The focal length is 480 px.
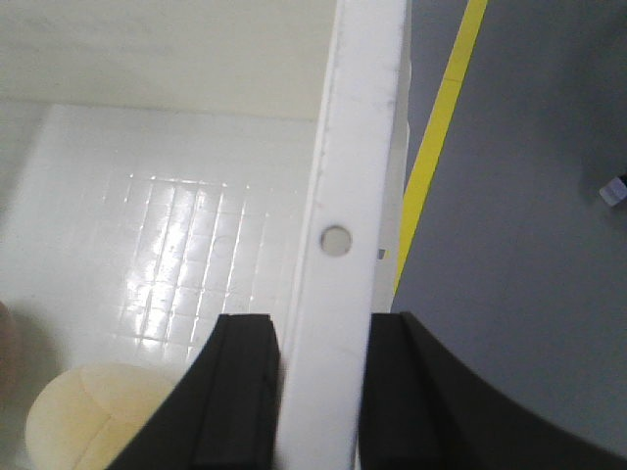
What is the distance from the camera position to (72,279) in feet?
1.162

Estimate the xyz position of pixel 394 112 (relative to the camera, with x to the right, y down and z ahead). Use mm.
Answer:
(18, -23, 105)

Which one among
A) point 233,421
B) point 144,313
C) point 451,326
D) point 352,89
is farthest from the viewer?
point 451,326

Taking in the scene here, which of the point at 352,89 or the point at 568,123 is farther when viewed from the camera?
the point at 568,123

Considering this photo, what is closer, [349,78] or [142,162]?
[349,78]

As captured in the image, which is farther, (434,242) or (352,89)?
(434,242)

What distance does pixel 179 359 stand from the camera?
12.57 inches

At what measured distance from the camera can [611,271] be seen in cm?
115.3

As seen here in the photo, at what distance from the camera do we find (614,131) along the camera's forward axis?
1.234m

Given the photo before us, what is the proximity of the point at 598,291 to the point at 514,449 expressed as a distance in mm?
1262

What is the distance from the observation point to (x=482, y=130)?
1.305 metres

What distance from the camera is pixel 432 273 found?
1.209 meters

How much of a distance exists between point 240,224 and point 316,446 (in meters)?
0.267

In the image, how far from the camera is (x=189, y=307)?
0.330 metres

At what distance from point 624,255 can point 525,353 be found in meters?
0.337

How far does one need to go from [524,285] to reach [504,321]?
102 millimetres

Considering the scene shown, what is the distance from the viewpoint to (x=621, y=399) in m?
1.063

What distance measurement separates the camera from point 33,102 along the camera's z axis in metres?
0.398

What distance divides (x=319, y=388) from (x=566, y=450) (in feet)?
0.127

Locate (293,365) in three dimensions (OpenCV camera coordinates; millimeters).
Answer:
(-3, 26, 87)

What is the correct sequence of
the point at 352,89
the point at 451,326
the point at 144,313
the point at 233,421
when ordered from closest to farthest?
the point at 233,421, the point at 352,89, the point at 144,313, the point at 451,326

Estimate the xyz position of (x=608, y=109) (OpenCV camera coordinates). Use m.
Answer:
(0.754, -0.281, 1.245)

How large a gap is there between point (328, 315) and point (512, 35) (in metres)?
1.484
